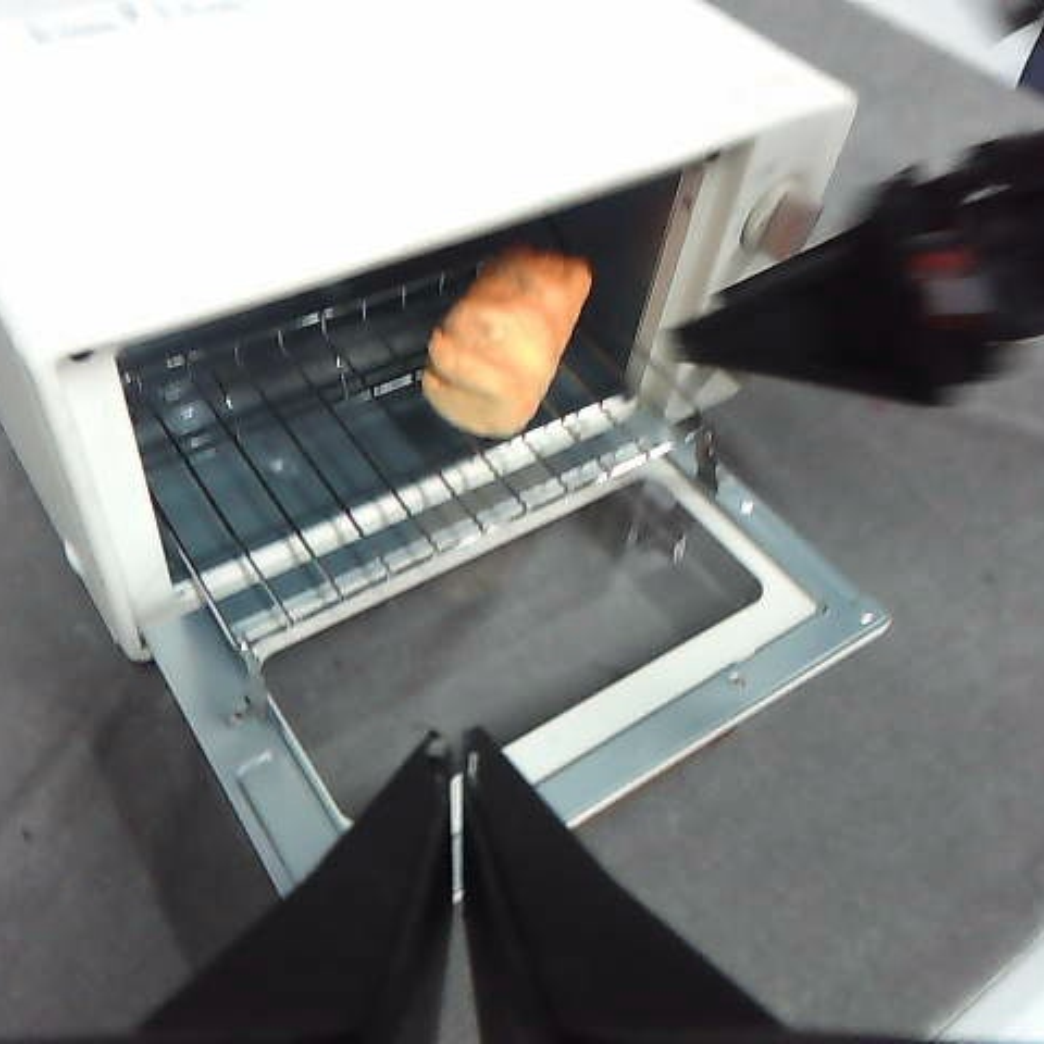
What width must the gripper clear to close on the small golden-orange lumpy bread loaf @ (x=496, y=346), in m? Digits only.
0.054

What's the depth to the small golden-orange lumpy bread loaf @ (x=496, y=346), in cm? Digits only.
42.8

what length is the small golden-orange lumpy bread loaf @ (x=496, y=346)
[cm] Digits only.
8.8

